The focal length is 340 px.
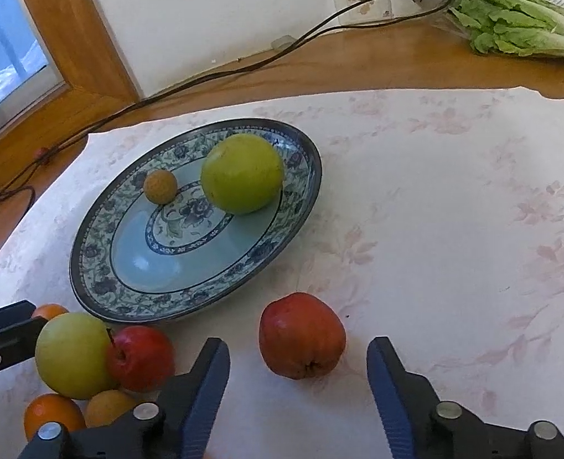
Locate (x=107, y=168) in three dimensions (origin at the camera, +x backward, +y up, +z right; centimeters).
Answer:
(-32.2, 6.6, -18.3)

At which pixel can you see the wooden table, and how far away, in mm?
(409, 51), 349 mm

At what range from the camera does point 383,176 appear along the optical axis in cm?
19.6

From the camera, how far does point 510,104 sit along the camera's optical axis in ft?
0.711

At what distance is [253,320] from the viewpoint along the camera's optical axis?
0.154 metres

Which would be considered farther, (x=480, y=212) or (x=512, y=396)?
(x=480, y=212)

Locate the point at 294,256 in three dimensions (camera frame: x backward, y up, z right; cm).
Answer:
(-17.3, -1.4, 0.6)

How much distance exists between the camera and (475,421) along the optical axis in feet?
0.202

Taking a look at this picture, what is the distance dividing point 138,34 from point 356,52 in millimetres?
312

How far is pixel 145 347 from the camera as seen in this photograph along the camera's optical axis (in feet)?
0.421

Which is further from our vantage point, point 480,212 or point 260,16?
point 260,16

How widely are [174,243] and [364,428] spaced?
0.148m

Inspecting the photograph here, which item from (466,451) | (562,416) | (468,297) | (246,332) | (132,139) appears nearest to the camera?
(466,451)

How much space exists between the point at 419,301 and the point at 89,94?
53.0 centimetres

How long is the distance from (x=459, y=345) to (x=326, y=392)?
0.057 m

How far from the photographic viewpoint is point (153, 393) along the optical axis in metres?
0.132

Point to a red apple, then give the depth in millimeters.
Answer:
[301,336], 114 millimeters

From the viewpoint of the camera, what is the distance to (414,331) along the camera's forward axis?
5.02 inches

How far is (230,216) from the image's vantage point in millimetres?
201

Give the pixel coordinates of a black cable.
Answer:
(216, 73)
